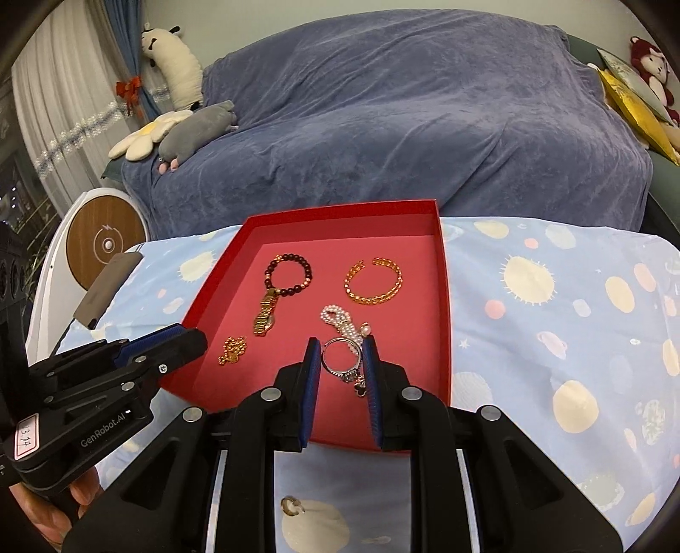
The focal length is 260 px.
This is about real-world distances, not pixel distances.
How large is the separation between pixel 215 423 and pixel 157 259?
1.585 feet

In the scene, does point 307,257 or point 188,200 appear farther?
point 188,200

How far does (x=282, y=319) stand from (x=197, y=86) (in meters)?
1.760

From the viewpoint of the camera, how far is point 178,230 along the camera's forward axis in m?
1.002

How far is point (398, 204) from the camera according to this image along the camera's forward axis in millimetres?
273

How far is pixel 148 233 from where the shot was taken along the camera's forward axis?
1.019 m

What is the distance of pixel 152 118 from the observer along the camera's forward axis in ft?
3.651

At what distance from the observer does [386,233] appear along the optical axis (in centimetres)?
30.5

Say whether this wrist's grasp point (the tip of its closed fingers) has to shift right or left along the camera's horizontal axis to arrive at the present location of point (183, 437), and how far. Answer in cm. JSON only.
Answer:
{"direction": "left", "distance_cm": 4.5}

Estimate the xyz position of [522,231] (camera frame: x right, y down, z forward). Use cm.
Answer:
(23.1, -5.7, 27.1)

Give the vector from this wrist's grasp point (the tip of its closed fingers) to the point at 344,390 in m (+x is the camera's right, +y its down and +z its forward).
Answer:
(0.003, 0.055, 0.068)

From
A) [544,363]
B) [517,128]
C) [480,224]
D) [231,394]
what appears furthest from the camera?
[517,128]

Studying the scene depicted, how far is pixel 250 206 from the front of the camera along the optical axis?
86.0 centimetres

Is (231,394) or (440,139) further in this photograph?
(440,139)

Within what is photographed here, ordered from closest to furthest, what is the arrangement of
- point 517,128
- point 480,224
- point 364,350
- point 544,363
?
point 364,350 < point 544,363 < point 480,224 < point 517,128

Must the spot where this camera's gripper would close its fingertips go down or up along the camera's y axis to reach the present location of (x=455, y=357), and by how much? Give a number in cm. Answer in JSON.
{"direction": "down", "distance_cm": 3.1}

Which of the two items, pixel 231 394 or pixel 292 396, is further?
pixel 231 394

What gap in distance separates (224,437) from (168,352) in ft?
0.263

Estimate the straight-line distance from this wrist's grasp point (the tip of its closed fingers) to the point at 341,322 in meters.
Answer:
0.098

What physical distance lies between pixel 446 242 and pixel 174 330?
279 millimetres

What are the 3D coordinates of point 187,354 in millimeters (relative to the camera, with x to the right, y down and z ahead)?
(-88, 45, 128)

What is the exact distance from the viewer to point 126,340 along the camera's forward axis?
127 millimetres

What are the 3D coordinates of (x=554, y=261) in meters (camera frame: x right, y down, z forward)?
(0.246, -0.017, 0.226)

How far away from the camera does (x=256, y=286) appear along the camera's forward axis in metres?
0.304

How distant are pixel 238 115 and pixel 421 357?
141.5 centimetres

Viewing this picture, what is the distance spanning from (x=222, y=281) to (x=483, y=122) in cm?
76.0

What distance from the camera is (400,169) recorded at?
661mm
